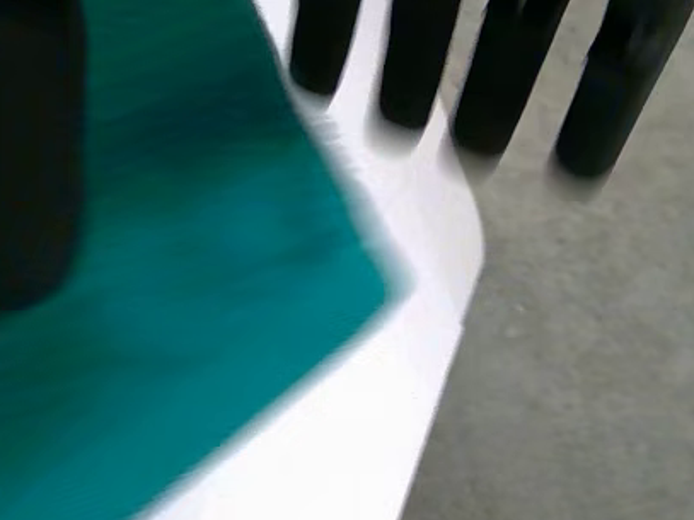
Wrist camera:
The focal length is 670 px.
**Question:** Tell me the distance from the camera to the surface at (568, 517). Roughly is fine. Answer in a sentence.
**Answer:** That's 79 centimetres.

**Question:** Depth estimate for the surface at (384, 343), please. Roughly is fine. Tell me briefly.
**Answer:** Roughly 38 centimetres from the viewpoint.

**Question:** Would you say the surface at (558, 203) sits under 27 centimetres away from the camera?
**Answer:** no

**Question:** Distance from camera: which is greater, the surface at (481, 428) or the surface at (357, 48)? Tell me briefly.
**Answer:** The surface at (481, 428).

**Question:** Which has the larger depth value, the surface at (300, 478) or the surface at (422, 190)? Answer in a sentence.
**Answer:** The surface at (422, 190) lies farther out.

**Question:** how far is it the surface at (300, 478) to the surface at (384, 343)
Roughly is fine. Tell me briefly.
**Answer:** Best guess: 12 centimetres.

